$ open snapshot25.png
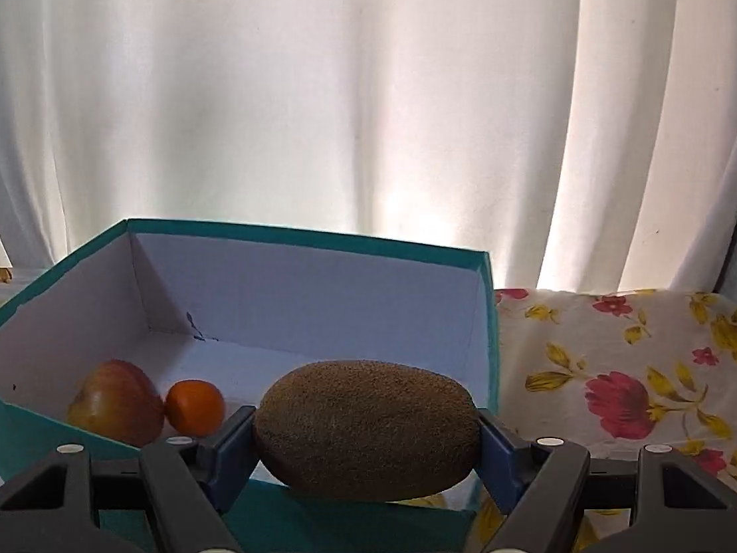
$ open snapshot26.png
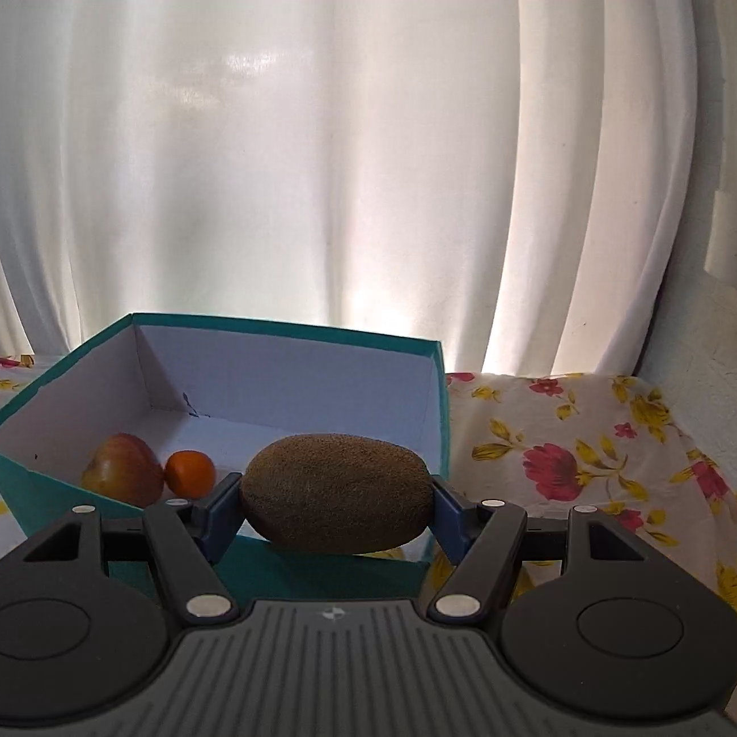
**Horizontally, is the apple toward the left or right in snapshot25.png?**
Left.

